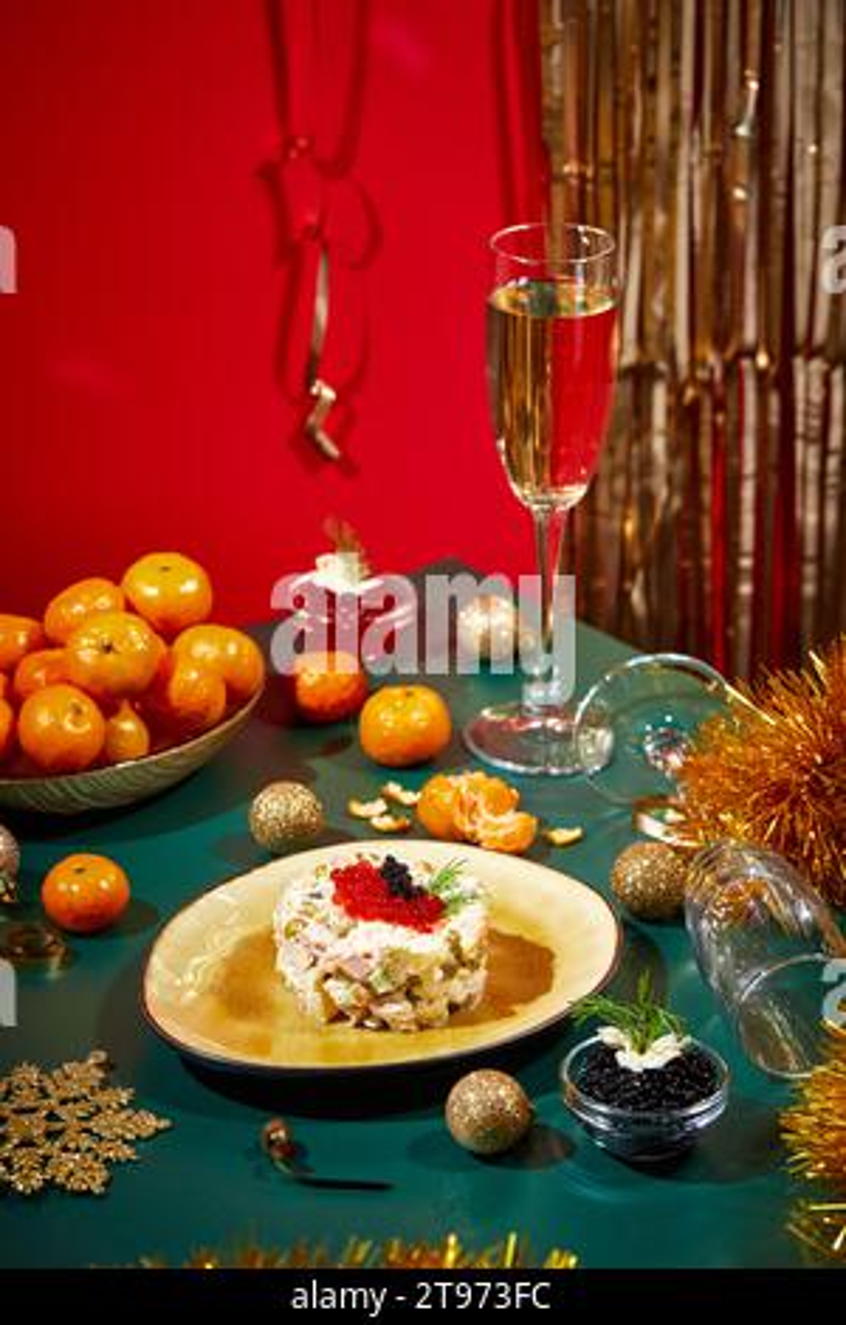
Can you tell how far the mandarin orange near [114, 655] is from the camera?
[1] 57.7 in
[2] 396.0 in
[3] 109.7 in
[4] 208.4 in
[1]

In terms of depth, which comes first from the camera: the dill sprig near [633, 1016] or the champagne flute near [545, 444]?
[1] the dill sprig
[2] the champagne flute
[1]

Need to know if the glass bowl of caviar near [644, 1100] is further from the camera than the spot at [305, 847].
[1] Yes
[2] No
[2]

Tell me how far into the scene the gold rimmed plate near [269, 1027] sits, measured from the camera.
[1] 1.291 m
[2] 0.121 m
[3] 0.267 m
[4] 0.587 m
[1]

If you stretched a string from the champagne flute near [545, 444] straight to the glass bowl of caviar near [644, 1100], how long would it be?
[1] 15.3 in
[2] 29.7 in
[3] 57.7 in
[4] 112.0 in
[1]

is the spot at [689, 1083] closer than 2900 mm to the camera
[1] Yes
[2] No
[1]

